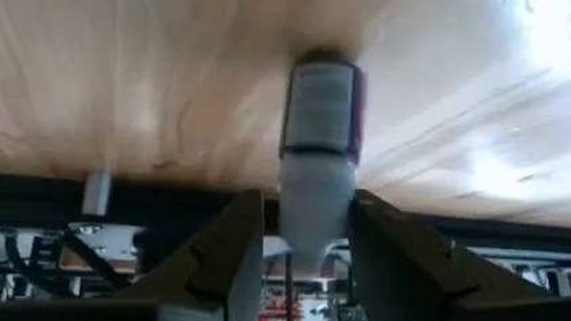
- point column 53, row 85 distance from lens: 127 mm
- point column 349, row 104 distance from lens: 104 mm
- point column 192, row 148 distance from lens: 185 mm
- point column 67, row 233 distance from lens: 227 mm
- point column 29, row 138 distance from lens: 173 mm
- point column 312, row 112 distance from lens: 102 mm
